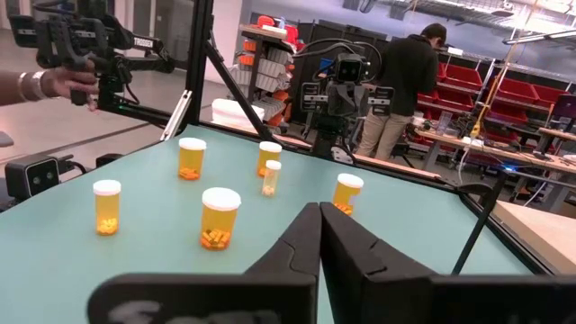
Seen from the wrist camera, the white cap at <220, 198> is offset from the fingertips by 3.6 inches to the left.
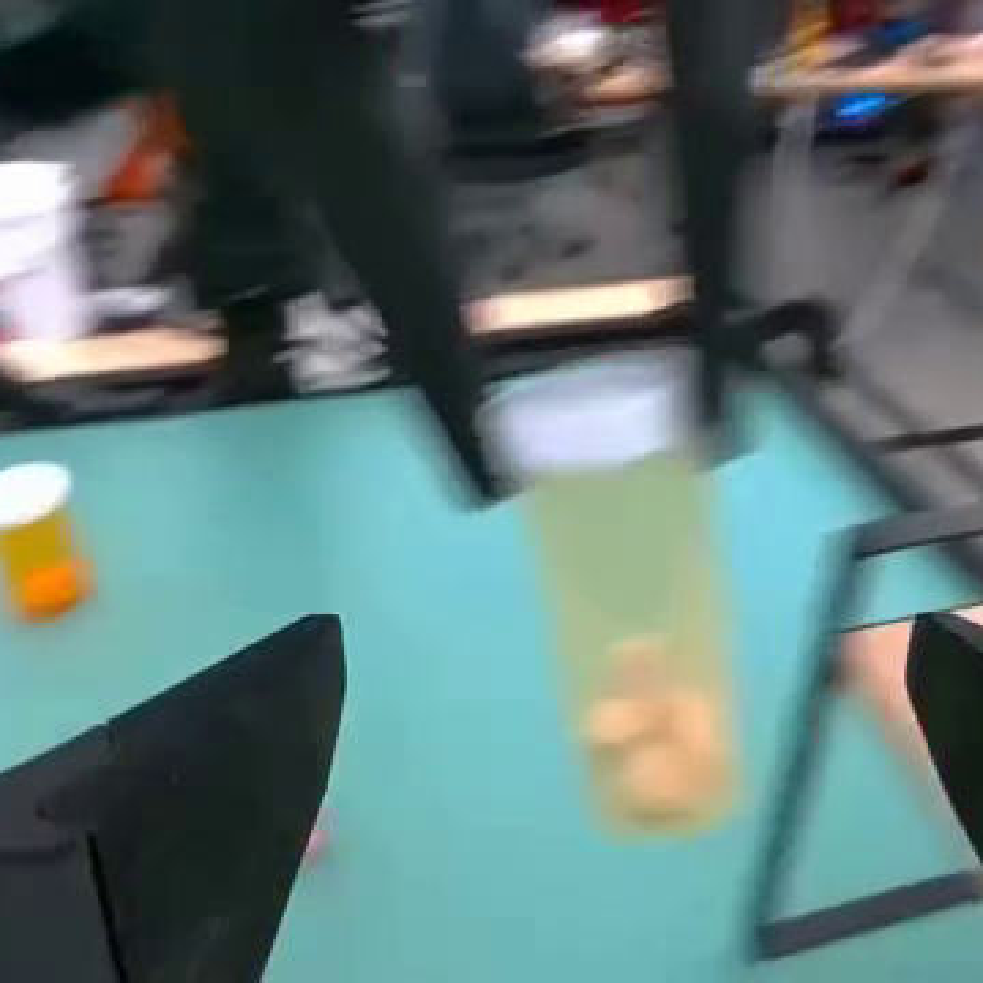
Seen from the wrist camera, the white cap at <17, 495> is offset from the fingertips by 10.6 inches to the left.
